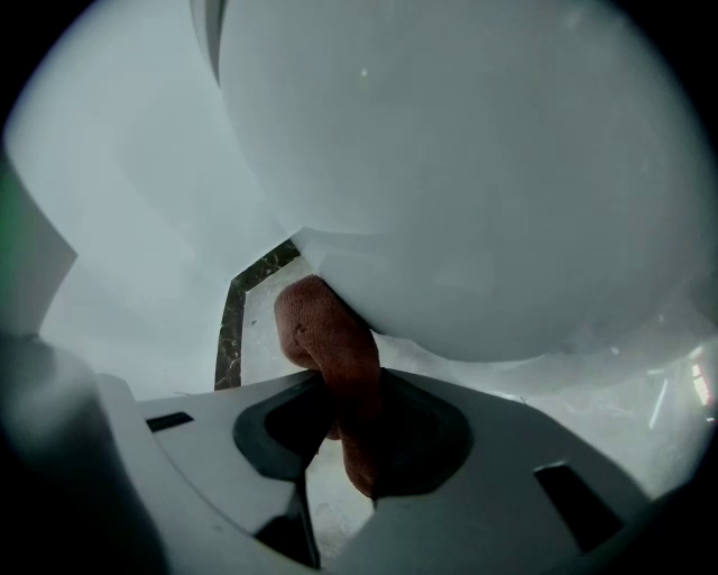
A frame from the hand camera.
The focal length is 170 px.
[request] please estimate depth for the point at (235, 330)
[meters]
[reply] Somewhere near 0.522 m.
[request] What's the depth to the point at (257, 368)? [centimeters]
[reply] Depth: 42.7 cm.
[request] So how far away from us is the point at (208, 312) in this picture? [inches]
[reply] About 18.4 in.
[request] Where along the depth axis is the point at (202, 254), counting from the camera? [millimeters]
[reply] Around 539 mm.
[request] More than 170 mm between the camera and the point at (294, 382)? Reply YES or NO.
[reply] NO
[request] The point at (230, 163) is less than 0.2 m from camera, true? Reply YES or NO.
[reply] NO
